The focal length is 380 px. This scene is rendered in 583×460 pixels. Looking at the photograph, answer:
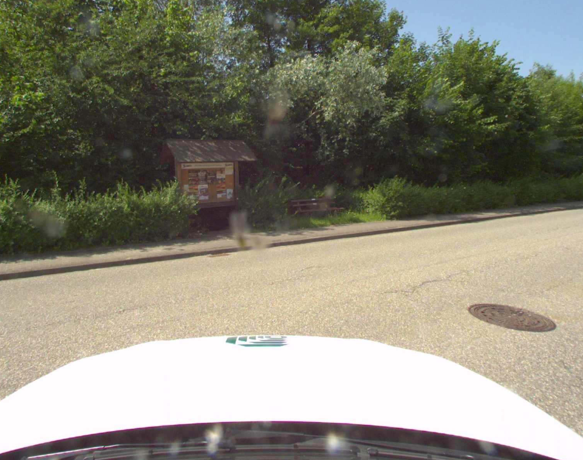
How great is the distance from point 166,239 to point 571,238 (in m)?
10.0

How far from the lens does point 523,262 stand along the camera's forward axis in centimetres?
743

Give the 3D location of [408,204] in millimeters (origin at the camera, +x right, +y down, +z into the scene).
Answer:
(4177, -973, 14300)

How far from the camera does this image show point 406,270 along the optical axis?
6.50m

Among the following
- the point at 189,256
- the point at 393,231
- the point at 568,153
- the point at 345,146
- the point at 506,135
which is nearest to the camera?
the point at 189,256

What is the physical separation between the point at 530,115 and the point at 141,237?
832 inches

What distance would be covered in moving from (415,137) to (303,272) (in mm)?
12211

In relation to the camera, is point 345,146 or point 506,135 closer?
point 345,146

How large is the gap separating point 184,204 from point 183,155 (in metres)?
1.58

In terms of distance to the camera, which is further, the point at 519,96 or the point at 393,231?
the point at 519,96

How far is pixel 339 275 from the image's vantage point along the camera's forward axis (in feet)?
20.3

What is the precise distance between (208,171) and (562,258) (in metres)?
8.39

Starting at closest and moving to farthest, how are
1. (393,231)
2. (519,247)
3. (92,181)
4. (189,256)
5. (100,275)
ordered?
(100,275)
(189,256)
(519,247)
(92,181)
(393,231)

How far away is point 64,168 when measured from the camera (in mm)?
9784

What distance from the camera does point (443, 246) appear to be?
9.00 metres

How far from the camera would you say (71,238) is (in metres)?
7.67

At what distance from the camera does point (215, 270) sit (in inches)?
253

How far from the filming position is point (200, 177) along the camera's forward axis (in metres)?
10.6

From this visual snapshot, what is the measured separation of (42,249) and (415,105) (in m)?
14.2

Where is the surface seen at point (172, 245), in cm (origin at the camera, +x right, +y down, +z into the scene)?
(-277, 35, 843)

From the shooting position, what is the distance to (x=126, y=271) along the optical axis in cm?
632

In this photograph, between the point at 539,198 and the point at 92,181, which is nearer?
the point at 92,181

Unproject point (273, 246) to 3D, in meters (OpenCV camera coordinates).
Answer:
(-0.49, 0.37, 9.11)
